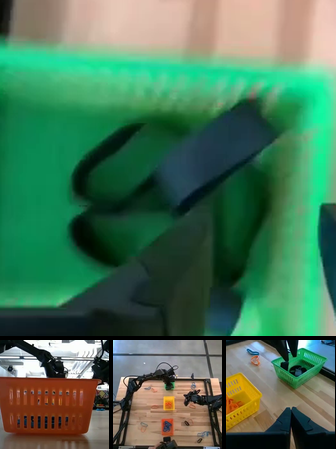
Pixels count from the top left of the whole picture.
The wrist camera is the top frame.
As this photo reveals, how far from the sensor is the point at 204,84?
0.142 metres

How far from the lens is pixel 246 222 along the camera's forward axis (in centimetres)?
18.4

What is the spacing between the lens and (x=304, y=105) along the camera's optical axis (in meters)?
0.137

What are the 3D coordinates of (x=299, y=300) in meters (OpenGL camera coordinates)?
(0.045, -0.045, -0.137)

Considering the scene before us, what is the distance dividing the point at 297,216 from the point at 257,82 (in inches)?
2.02

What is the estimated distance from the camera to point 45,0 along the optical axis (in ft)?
0.650

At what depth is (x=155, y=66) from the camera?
138 mm

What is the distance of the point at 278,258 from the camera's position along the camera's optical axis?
17.3cm

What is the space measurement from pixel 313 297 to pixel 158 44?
12.6 cm

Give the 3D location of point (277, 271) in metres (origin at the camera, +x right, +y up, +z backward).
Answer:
(0.047, -0.044, -0.174)

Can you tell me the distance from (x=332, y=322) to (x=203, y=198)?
3.40 inches

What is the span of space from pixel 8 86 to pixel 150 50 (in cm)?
6.1

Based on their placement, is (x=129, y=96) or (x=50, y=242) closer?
(x=129, y=96)

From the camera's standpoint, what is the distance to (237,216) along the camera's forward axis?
0.604ft

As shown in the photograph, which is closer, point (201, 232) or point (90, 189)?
point (201, 232)

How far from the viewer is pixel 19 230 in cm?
19.8

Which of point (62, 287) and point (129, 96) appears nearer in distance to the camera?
point (129, 96)
